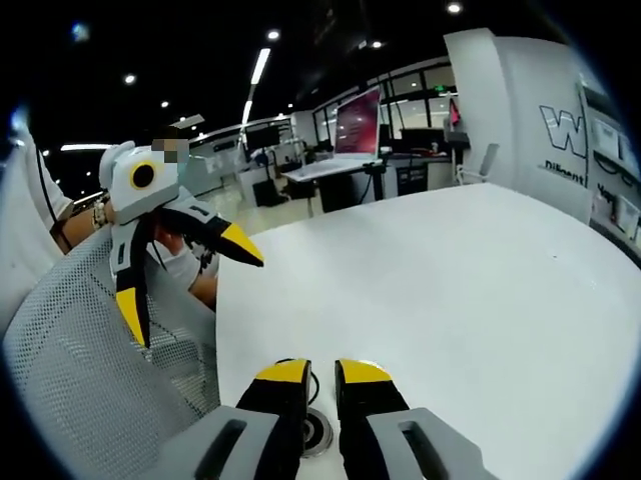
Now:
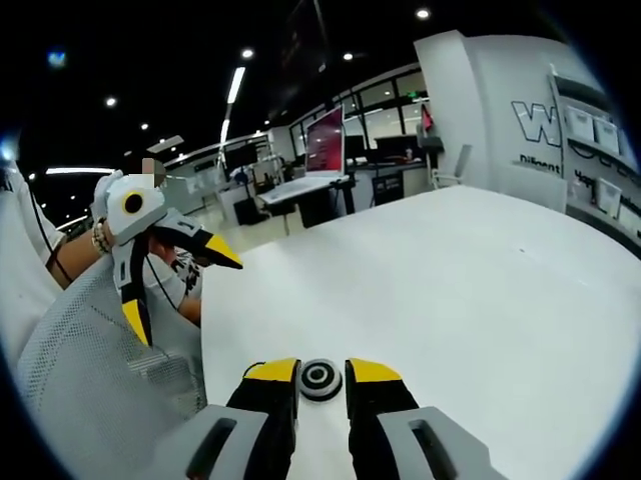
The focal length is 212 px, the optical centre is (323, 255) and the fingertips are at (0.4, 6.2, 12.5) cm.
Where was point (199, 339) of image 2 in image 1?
[213, 325]
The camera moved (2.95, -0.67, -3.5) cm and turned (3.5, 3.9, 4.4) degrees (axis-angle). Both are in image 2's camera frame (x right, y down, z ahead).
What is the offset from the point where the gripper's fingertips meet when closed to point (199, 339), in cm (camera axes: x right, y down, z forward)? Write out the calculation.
In image 1: (213, 325)
Lens distortion: too large to triangulate
Estimated depth ~ 26.6 cm
Right of the camera ~ -18.9 cm
Down from the camera ~ 12.9 cm
Offset = (right, down, depth) - fingertips = (-18.9, 12.9, 26.6) - (0.4, 6.2, 12.5) = (-19.3, 6.7, 14.1) cm
Is that point where the fingertips would close? no
